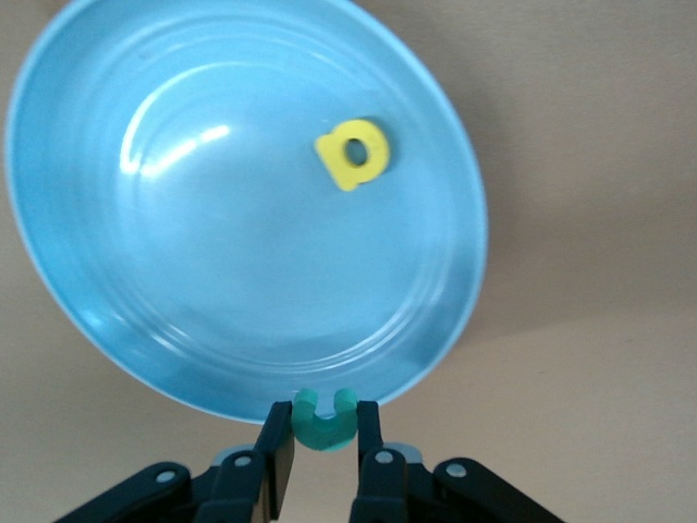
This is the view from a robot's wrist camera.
### The surface at (646,401) and the surface at (71,402): which one is nearer to the camera?
the surface at (646,401)

### The blue plate at (132,274) and the surface at (673,162): which one is nearer to the camera?
the surface at (673,162)

### The surface at (500,372) and the surface at (591,275): which one is nearer to the camera?
the surface at (591,275)

### The surface at (131,259) and the surface at (329,167): which one is nearer to the camera?
the surface at (329,167)

### How far from the surface at (71,402) is the blue plate at (132,274)?
4.9 in

